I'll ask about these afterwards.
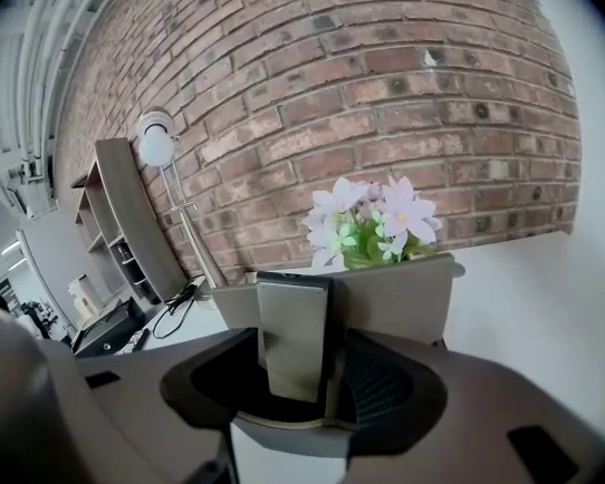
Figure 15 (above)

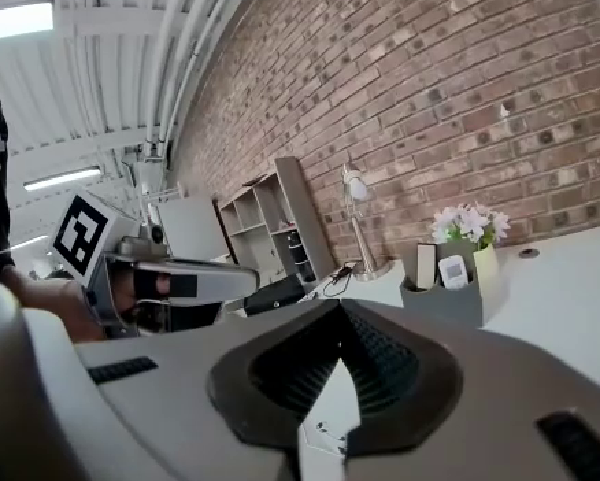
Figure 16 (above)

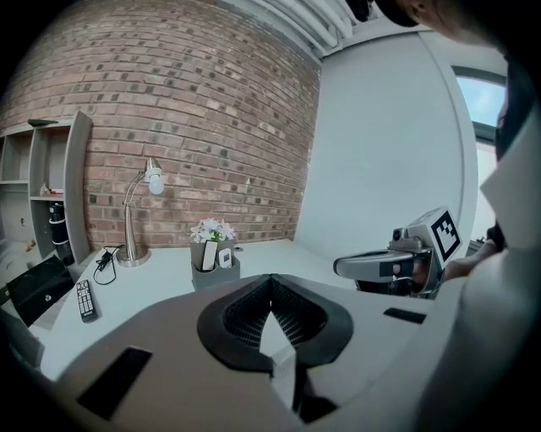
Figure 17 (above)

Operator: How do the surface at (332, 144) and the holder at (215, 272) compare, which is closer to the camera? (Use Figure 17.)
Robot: The holder at (215, 272) is the nearer one.
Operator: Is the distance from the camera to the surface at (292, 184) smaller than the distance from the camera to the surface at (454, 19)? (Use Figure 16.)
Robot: no
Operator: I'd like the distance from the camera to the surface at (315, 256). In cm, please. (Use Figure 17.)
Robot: About 83.5 centimetres.
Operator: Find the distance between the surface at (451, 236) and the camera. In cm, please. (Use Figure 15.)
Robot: Roughly 30.9 centimetres from the viewpoint.
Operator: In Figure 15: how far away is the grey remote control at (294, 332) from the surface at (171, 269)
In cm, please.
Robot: About 64.8 centimetres, straight-line.
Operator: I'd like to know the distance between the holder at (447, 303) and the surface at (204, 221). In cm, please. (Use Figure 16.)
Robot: It comes to 195.6 centimetres.
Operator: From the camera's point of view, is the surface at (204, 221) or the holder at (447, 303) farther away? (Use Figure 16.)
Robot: I think the surface at (204, 221).
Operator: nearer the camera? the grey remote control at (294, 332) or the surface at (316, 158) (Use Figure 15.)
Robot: The grey remote control at (294, 332) is nearer.
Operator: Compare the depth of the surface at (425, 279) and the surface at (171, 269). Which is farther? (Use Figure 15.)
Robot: The surface at (171, 269) is deeper.
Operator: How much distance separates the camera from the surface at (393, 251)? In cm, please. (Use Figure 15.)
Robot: Looks like 17.4 centimetres.
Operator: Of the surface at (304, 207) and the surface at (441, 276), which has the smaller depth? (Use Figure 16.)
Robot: Looks like the surface at (441, 276).
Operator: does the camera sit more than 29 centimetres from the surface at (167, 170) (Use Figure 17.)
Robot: yes
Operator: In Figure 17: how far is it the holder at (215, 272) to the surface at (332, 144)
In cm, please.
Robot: I'd say 109.7 centimetres.
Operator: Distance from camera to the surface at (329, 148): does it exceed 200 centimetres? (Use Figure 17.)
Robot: no
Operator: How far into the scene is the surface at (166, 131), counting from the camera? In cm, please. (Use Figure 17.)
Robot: 42.1 centimetres, roughly.
